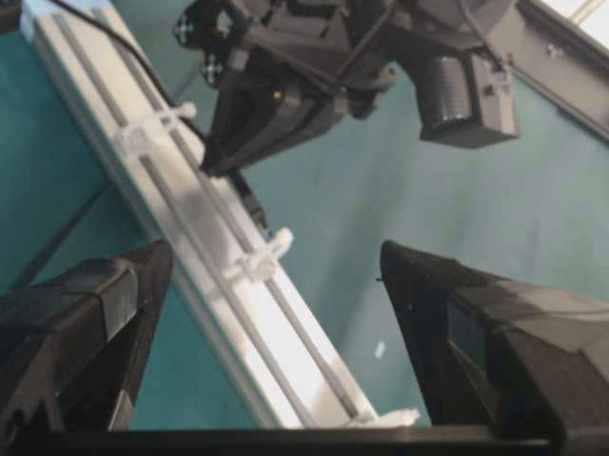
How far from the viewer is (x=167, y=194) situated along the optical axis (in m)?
0.385

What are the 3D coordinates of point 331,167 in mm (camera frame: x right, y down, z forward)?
(31, -47, 496)

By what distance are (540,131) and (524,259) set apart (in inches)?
7.05

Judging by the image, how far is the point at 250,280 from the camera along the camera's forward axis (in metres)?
0.379

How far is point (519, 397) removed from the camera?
0.268 ft

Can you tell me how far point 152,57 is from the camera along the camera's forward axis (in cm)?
47.2

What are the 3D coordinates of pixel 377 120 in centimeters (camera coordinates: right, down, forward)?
(7.6, -9.4, 54.7)

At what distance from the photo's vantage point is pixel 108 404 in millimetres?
124

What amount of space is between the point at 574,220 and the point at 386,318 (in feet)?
0.874

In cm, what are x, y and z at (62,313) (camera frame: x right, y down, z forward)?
(-3.6, 1.4, 9.6)

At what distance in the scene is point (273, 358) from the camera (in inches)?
14.27

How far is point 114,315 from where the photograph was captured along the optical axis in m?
0.115

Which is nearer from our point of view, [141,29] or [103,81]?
[103,81]

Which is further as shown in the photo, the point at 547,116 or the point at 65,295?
the point at 547,116

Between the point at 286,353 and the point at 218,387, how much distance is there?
4.6 cm

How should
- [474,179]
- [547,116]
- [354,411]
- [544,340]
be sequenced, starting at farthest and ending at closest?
[547,116] > [474,179] > [354,411] > [544,340]

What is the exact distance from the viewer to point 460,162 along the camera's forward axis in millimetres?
565

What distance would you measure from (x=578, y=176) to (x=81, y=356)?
635 millimetres

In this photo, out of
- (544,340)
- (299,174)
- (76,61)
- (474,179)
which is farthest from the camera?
(474,179)

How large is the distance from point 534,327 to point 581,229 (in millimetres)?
561

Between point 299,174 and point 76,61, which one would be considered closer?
point 76,61

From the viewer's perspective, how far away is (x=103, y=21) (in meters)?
0.434
